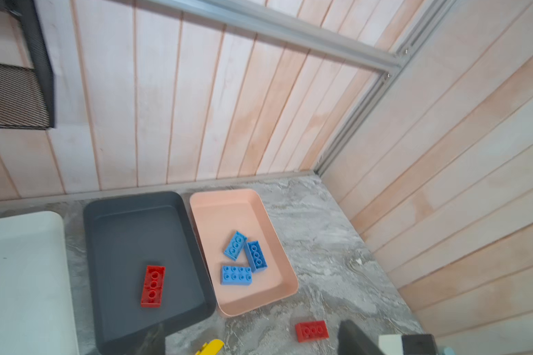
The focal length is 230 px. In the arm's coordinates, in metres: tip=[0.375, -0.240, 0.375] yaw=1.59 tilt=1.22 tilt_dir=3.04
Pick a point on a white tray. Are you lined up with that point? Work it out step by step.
White tray: pixel (2, 338)
Spot straight below the gripper: below the picture
Gap right in the picture ≈ -0.247 m
Gap up in the picture ≈ 0.063 m
Picture right, in the arm's axes = (cos(yaw), sin(yaw)) = (cos(1.59), sin(1.59)) = (-0.019, 1.000)
Picture up, in the arm's axes = (-sin(yaw), cos(yaw)) = (-1.000, -0.019)
Move = gap right × picture right + gap up × picture up = -0.247 × (-0.019, 1.000) + 0.063 × (-1.000, -0.019) = (-0.058, -0.248) m
New position = tip + move = (0.375, -0.240) + (-0.058, -0.248) = (0.317, -0.488) m
Distance to move = √((-0.058)² + (-0.248)²) = 0.255 m
Lined up (within 0.02 m)? 0.255 ≥ 0.02, so no
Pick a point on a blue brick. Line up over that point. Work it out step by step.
Blue brick: pixel (236, 275)
Spot straight below the gripper: below the picture
Gap right in the picture ≈ 0.085 m
Gap up in the picture ≈ 0.190 m
Picture right, in the arm's axes = (cos(yaw), sin(yaw)) = (cos(1.59), sin(1.59)) = (-0.019, 1.000)
Picture up, in the arm's axes = (-sin(yaw), cos(yaw)) = (-1.000, -0.019)
Move = gap right × picture right + gap up × picture up = 0.085 × (-0.019, 1.000) + 0.190 × (-1.000, -0.019) = (-0.192, 0.081) m
New position = tip + move = (0.375, -0.240) + (-0.192, 0.081) = (0.183, -0.159) m
Distance to move = √((-0.192)² + 0.081²) = 0.208 m
Lined up before moving (within 0.02 m)? 0.208 ≥ 0.02, so no
